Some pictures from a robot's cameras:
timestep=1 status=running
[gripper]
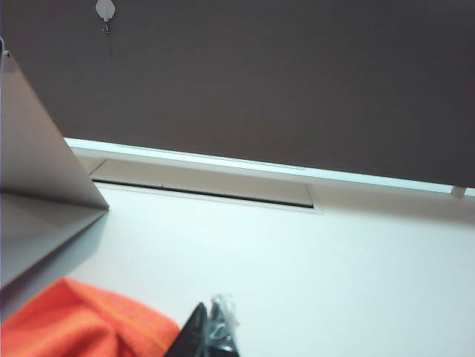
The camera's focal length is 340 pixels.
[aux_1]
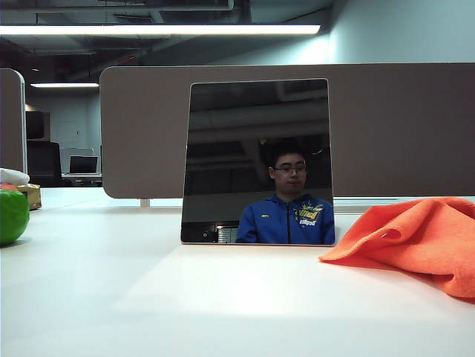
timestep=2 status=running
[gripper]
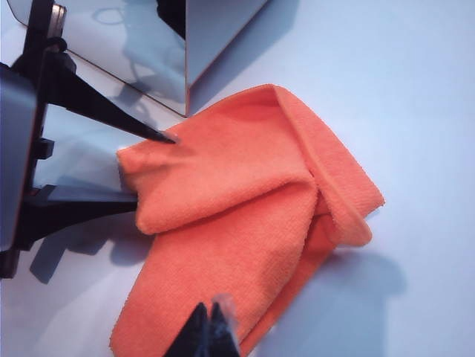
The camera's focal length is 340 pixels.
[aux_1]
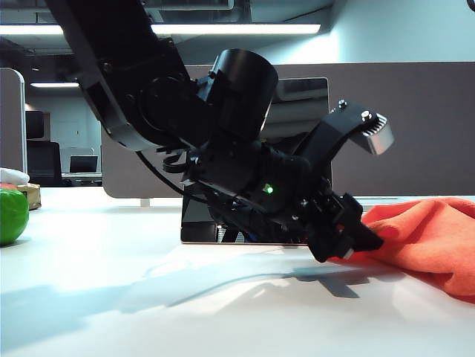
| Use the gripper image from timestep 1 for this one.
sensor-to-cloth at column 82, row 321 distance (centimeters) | 23 |
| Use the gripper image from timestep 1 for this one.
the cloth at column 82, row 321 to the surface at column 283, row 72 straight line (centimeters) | 48 |
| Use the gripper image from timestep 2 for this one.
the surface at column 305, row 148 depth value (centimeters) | 21 |
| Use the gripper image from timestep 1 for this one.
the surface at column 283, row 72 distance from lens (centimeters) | 58 |
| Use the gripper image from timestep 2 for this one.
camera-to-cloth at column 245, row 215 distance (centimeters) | 22 |
